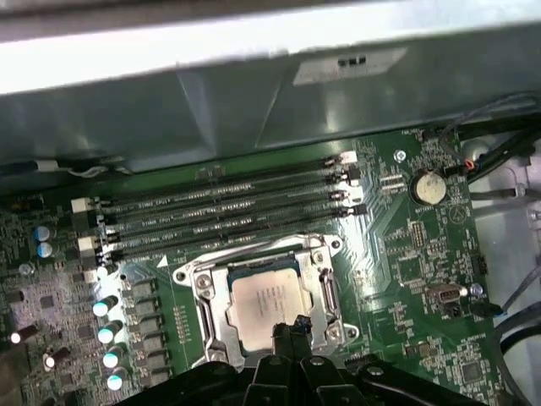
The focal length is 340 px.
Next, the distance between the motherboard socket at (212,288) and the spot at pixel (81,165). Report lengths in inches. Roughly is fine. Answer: 4 inches
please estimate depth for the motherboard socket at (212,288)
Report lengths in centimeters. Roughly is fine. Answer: 20 centimeters
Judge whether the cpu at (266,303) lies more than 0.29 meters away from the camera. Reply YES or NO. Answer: NO
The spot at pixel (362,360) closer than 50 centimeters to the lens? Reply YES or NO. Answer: YES
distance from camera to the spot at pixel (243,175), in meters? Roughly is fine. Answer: 0.20 meters
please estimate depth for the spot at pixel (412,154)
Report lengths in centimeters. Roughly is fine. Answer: 22 centimeters
